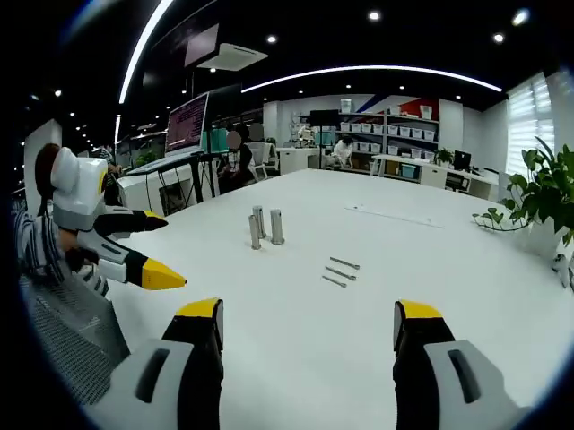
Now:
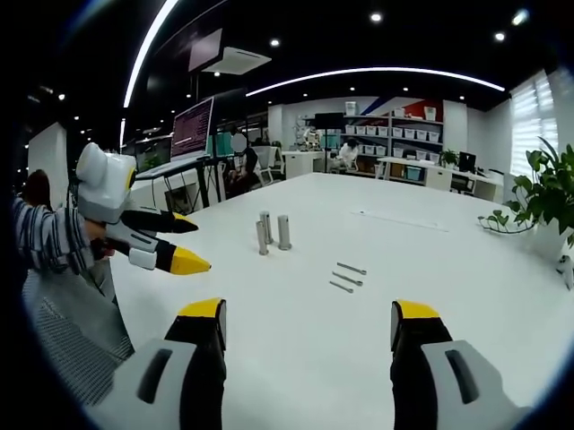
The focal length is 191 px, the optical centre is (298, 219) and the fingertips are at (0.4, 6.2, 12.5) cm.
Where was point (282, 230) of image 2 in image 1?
[275, 224]
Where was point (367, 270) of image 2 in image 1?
[360, 264]
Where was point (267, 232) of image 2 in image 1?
[260, 226]
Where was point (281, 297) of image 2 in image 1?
[273, 293]
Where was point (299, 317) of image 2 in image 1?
[292, 313]
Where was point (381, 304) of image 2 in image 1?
[376, 299]
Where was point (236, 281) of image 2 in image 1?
[229, 277]
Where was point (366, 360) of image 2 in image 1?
[361, 357]
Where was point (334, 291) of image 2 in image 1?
[328, 286]
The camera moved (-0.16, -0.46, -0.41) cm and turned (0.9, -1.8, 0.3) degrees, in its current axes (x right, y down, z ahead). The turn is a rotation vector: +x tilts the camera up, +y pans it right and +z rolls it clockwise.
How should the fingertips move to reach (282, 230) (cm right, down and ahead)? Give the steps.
In image 1: (275, 224)
Lens distortion: small
Corrected for the turn = (275, 224) rotated by (-0.9, 1.8, -0.3) degrees = (281, 227)
Disparity in y = 227 - 230 = -3 px, too small to triangulate
Depth ~ 34.6 cm
Right of the camera = (x - centre x) * depth / focal length = (282 - 298) * 34.6 / 191 = -2.9 cm
Down from the camera = (y - centre y) * depth / focal length = (230 - 219) * 34.6 / 191 = 2.0 cm
Offset = (right, down, depth) - fingertips = (-2.9, 2.0, 34.6) - (0.4, 6.2, 12.5) = (-3.3, -4.2, 22.1) cm
Between the fingers? no
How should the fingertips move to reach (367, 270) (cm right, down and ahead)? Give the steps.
In image 1: (360, 264)
Lens distortion: small
Corrected for the turn = (360, 264) rotated by (-0.9, 1.8, -0.3) degrees = (367, 267)
Disparity in y = 267 - 270 = -3 px, too small to triangulate
Depth ~ 28.6 cm
Right of the camera ~ 11.1 cm
Down from the camera ~ 8.2 cm
Offset = (right, down, depth) - fingertips = (11.1, 8.2, 28.6) - (0.4, 6.2, 12.5) = (10.7, 2.0, 16.1) cm
Between the fingers? no
